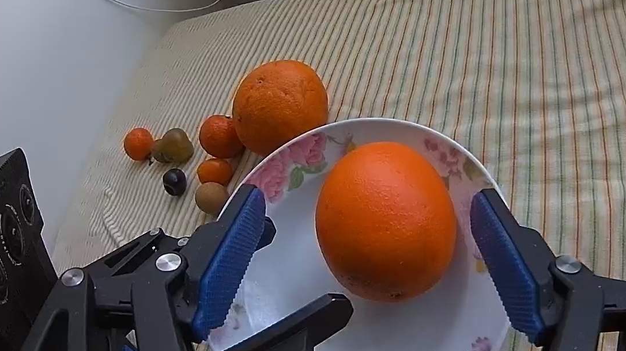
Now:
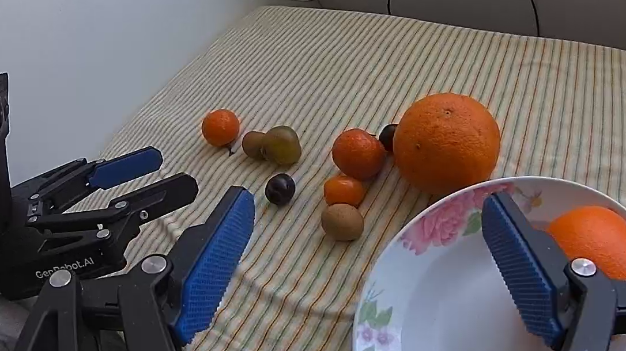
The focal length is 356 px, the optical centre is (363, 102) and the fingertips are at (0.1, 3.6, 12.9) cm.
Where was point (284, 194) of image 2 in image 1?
[175, 186]
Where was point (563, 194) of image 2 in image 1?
[374, 133]
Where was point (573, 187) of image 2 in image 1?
[382, 123]
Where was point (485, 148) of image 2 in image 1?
[293, 105]
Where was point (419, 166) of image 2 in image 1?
[244, 135]
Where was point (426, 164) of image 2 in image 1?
[247, 132]
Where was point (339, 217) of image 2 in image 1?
[204, 194]
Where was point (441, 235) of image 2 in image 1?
[268, 193]
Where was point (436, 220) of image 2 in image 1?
[260, 181]
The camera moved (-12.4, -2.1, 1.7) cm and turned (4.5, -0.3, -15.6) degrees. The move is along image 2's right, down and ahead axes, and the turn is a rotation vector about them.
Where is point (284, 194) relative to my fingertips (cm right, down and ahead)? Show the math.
Match in image 1: (175, 186)
Lens distortion: too large to triangulate
Depth: about 25.6 cm
Right of the camera: about -6.0 cm
Down from the camera: about 7.0 cm
Offset = (right, down, depth) - fingertips = (-6.0, 7.0, 25.6) - (0.1, 3.6, 12.9) = (-6.1, 3.4, 12.7) cm
Between the fingers? no
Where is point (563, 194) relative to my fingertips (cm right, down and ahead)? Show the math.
Match in image 1: (374, 133)
Lens distortion: too large to triangulate
Depth: about 19.0 cm
Right of the camera: about 12.4 cm
Down from the camera: about 5.7 cm
Offset = (right, down, depth) - fingertips = (12.4, 5.7, 19.0) - (0.1, 3.6, 12.9) = (12.3, 2.1, 6.1) cm
Between the fingers? no
